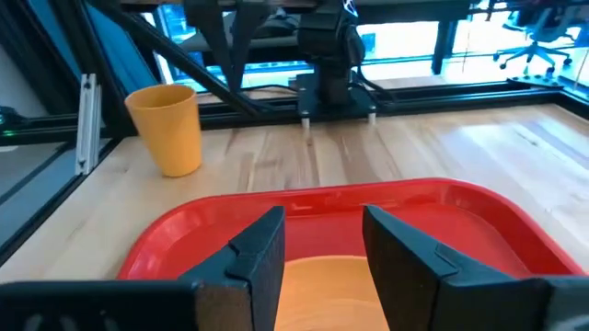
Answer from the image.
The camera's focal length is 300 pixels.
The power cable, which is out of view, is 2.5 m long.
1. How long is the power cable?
The power cable is 2.5 m long.
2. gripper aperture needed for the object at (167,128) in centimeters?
In reality, the object at (167,128) is 7.4 centimetres wide.
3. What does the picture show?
A dark two-fingered gripper is over a red tray holding a round orange object, with a yellow-orange cup on the wooden table behind it.
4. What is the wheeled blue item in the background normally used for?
Sitting on
